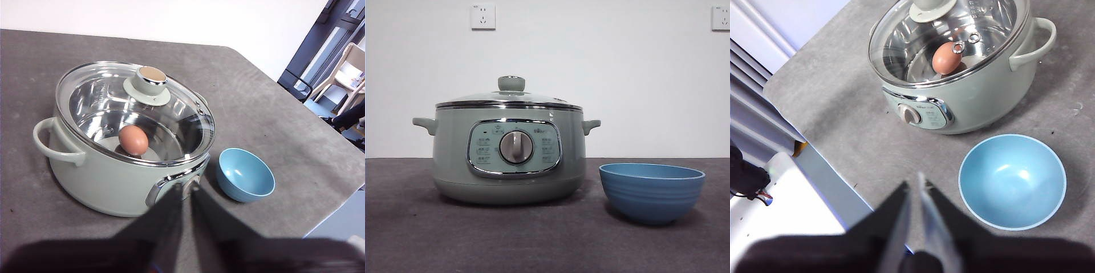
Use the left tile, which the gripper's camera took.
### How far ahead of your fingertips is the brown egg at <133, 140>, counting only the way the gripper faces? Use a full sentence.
The approach-axis offset between the TCP and the brown egg at <133, 140> is 26.3 centimetres.

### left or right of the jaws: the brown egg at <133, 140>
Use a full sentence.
In the photo, the brown egg at <133, 140> is found to the left of the gripper.

